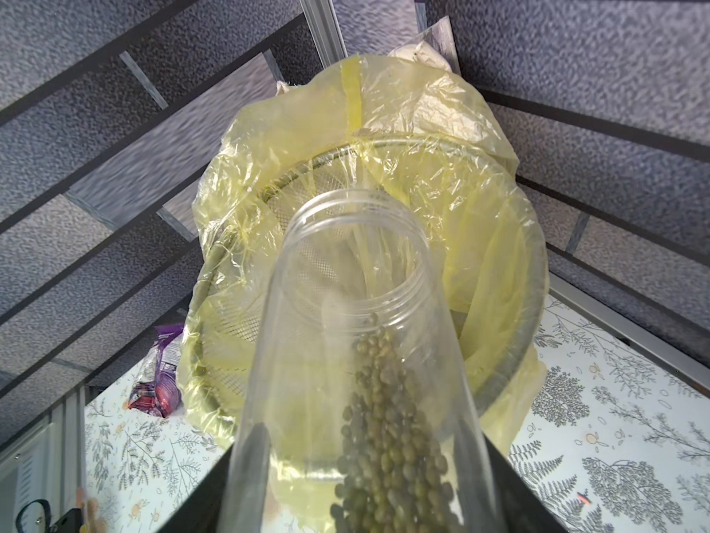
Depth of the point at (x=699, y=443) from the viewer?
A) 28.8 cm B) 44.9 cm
A)
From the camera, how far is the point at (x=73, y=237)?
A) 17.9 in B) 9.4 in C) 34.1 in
A)
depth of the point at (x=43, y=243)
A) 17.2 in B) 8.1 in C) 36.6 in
A)
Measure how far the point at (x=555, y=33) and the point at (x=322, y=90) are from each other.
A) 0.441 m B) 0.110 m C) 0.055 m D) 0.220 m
D)
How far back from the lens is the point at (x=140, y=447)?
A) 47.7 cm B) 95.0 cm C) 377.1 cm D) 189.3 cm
A)
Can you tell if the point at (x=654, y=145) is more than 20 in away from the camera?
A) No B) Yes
A)
